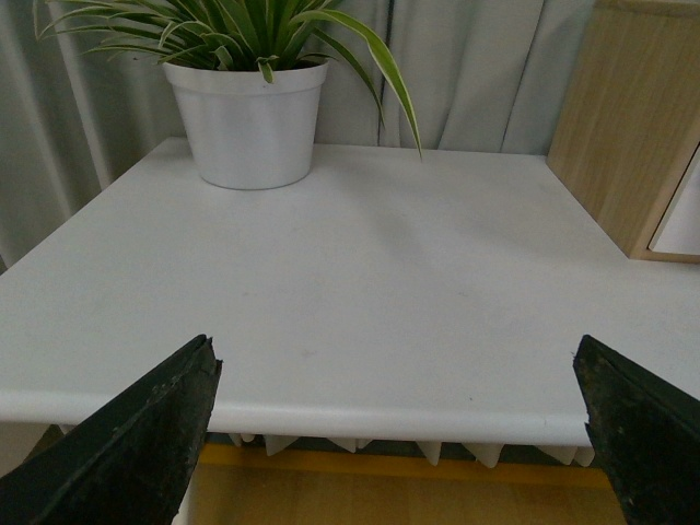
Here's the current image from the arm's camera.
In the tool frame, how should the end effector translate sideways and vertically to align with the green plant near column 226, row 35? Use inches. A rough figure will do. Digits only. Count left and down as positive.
[5, -2]

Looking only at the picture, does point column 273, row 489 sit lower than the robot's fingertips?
yes

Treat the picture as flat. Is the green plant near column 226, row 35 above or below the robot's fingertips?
above

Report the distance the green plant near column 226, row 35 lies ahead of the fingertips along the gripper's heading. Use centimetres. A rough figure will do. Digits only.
38

